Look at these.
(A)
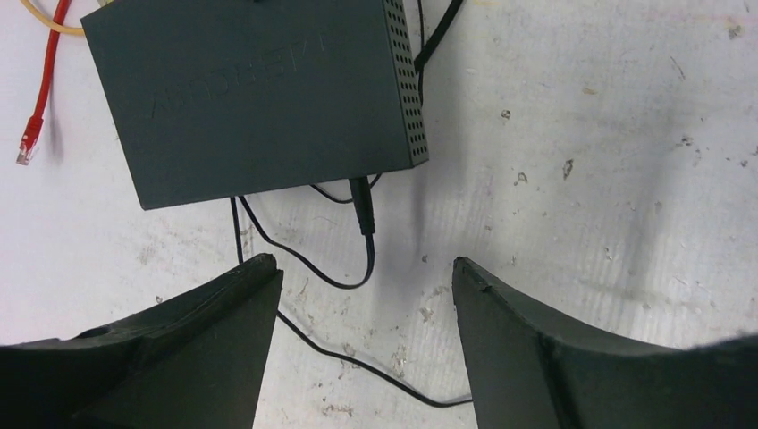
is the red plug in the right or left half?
left
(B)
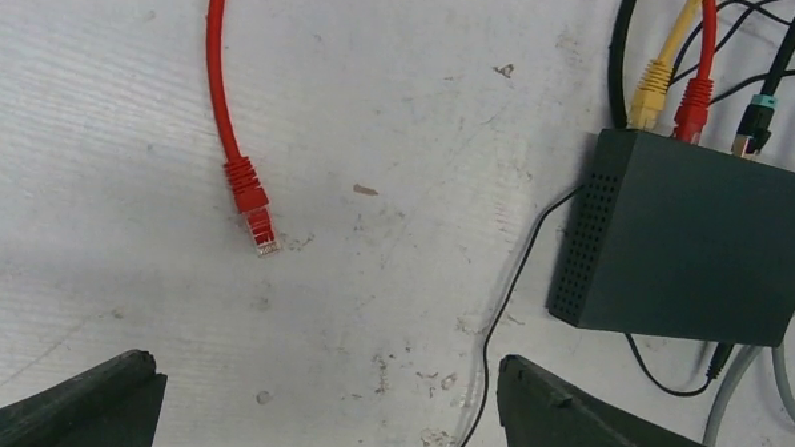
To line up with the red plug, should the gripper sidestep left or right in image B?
right
